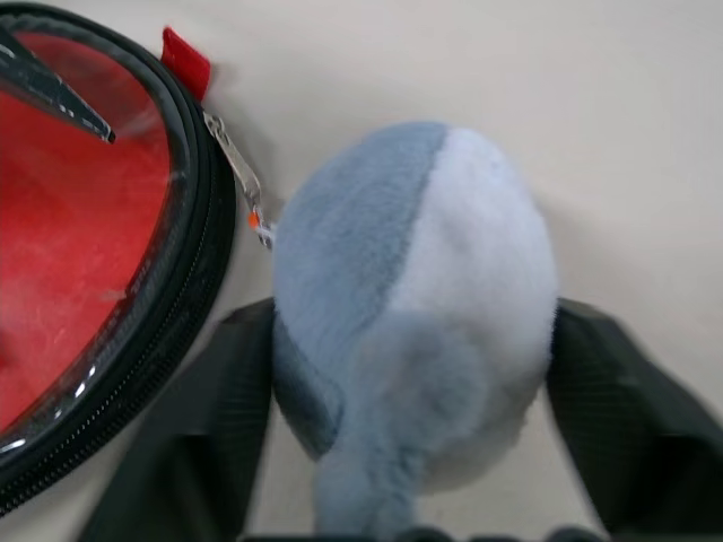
The estimated depth of the spot at pixel (452,304) from the camera is 7.3 cm.
The 3D distance between the grey plush charm at (418,306) and the spot at pixel (127,47) comes to 17.7 cm.
Along the camera's viewing axis, the grey plush charm at (418,306) is 7.1 cm out.
Judging by eye, the spot at pixel (130,195) is 15.4 cm from the camera.
The spot at pixel (127,47) is at a depth of 17.8 cm.
When the spot at pixel (531,296) and the spot at pixel (22,297) are compared by camera distance, the farther is the spot at pixel (22,297).
As the crow flies, the spot at pixel (22,297) to the spot at pixel (477,427) is 14.8 cm.
The range from the camera to the spot at pixel (477,427) is 7.1 cm.
